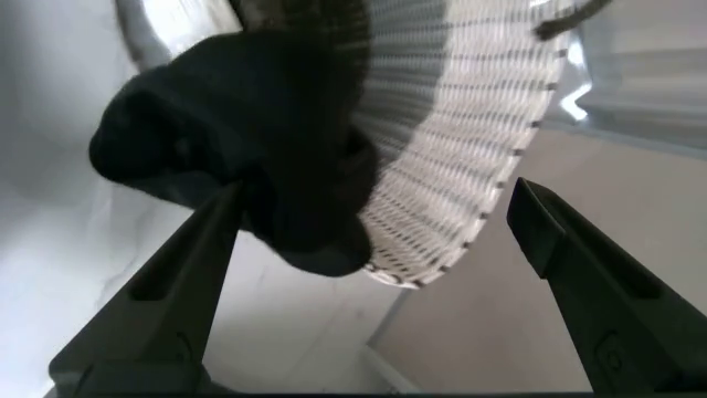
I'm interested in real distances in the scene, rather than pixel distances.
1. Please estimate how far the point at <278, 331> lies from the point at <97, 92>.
575 mm
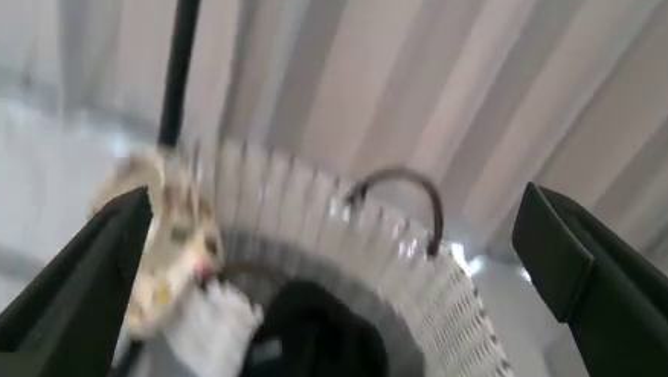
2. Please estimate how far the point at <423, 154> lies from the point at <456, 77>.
209 mm
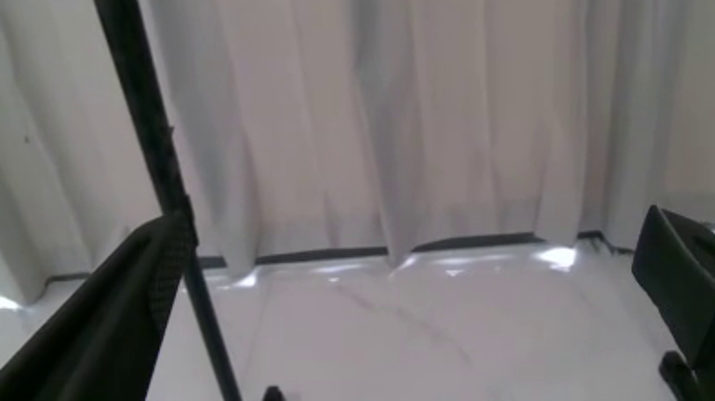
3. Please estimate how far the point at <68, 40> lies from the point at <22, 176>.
350 mm
